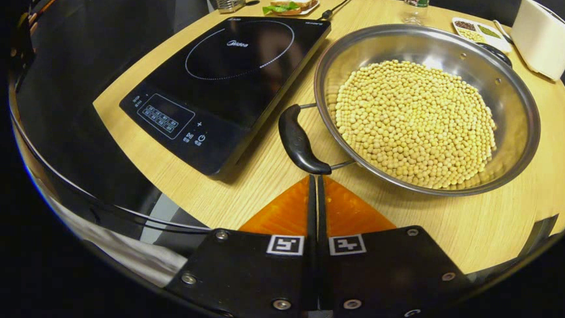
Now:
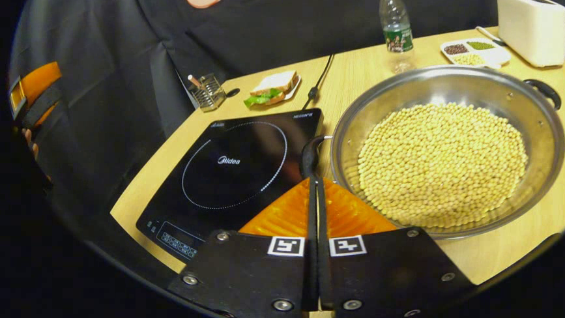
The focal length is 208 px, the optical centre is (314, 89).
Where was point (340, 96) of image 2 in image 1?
[349, 24]
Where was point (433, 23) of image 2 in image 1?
[454, 1]
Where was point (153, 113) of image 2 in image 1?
[169, 12]
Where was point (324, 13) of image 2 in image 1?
out of view
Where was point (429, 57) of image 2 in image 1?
[438, 22]
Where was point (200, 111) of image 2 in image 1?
[216, 13]
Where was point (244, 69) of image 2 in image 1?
out of view
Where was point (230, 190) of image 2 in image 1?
[230, 65]
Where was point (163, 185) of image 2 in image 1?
[166, 61]
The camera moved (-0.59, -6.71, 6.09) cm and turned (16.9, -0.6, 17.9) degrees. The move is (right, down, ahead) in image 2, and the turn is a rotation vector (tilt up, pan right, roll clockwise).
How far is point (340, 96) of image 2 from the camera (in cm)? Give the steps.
In image 1: (349, 24)
Lens distortion: too large to triangulate
Estimated depth ~ 45.0 cm
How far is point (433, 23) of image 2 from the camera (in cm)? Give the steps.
In image 1: (454, 1)
Lens distortion: too large to triangulate
Estimated depth ~ 62.7 cm
